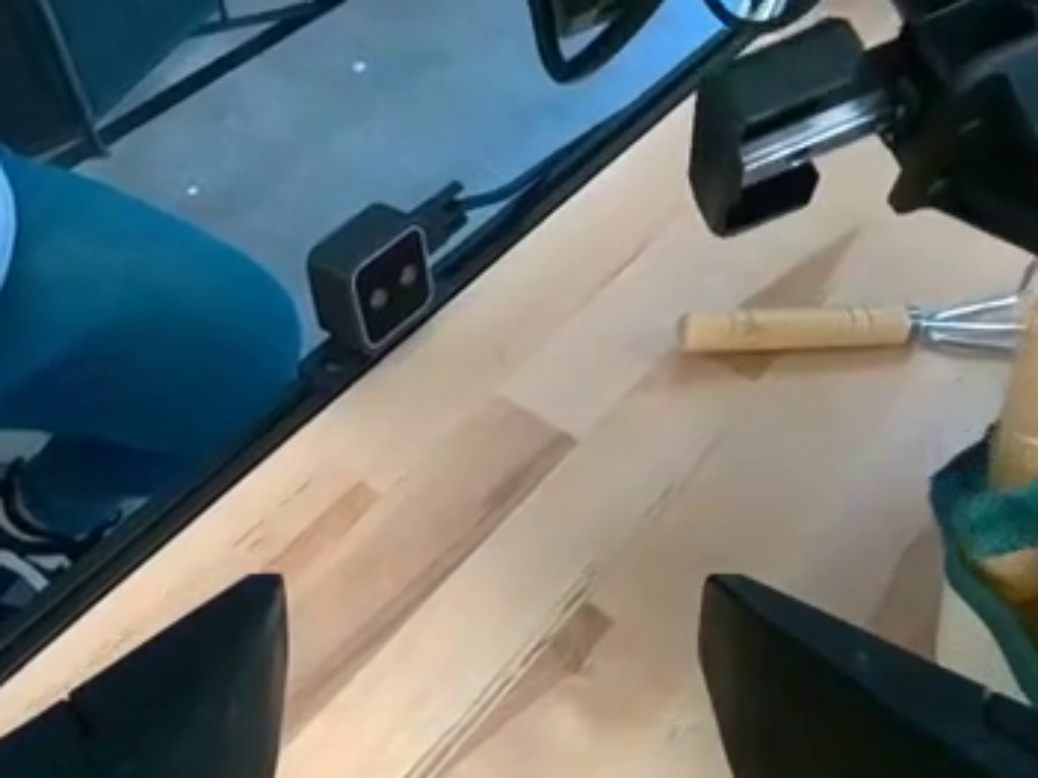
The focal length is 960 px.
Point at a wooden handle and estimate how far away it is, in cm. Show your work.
Location: (779, 326)
Opposite edges: (681, 333), (908, 324)
Apparent size = sqrt((908 - 681)^2 + (333 - 324)^2) = 227 px
Actual size ≈ 9.4 cm
Depth = focal length * actual size / apparent size = 960 * 9.4 / 227 = 39.8 cm
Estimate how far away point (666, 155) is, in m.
0.49
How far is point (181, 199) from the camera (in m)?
1.89
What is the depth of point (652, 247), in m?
0.45
